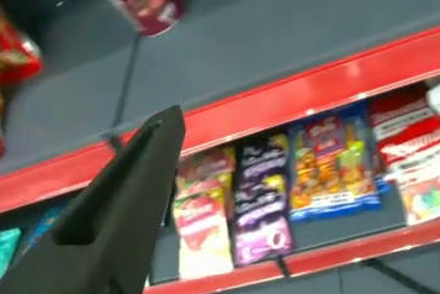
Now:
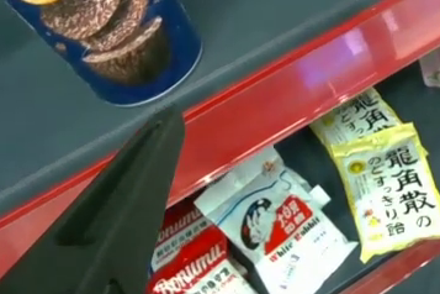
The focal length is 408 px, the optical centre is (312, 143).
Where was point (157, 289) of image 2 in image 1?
[383, 151]
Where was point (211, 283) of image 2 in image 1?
[431, 156]
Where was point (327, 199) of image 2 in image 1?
out of view
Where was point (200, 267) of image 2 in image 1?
[423, 142]
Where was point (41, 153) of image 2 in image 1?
out of view
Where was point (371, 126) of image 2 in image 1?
out of view
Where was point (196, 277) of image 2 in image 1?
[419, 148]
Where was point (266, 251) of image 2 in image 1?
out of view
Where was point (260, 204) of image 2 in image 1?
out of view
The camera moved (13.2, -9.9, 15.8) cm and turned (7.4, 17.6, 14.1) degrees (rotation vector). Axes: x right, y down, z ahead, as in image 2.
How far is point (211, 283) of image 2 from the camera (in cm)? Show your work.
Same point in image 1: (431, 156)
Lens distortion: small
With the camera's turn undone = (431, 156) rotated by (-7.4, -17.6, -14.1) degrees = (310, 194)
Disparity in x = 310 − 211 = 99 px
Pixels from centre = 310 − 312 = -2 px
Depth = (focal length × move right − pixels from centre × move ahead) ÷ disparity = (408 × 13.2 − (-2) × 15.8) ÷ 99 = (5385.6 − (-31.6)) ÷ 99 = 5417.2 ÷ 99 = 54.7 cm
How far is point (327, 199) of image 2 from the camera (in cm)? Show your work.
Same point in image 1: out of view, so can't triangulate
Depth ≈ 60.2 cm
